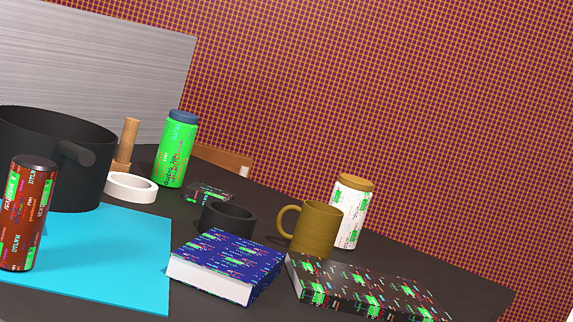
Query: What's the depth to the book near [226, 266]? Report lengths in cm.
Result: 99.7 centimeters
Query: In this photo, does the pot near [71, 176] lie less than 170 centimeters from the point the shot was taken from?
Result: yes
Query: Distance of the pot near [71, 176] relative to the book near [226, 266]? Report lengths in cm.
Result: 29.0 centimeters
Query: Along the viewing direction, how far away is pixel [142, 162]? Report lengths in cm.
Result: 158.7 centimeters
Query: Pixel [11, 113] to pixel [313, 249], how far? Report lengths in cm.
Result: 55.5 centimeters
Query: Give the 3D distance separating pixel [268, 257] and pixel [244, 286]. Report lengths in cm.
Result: 13.1 centimeters
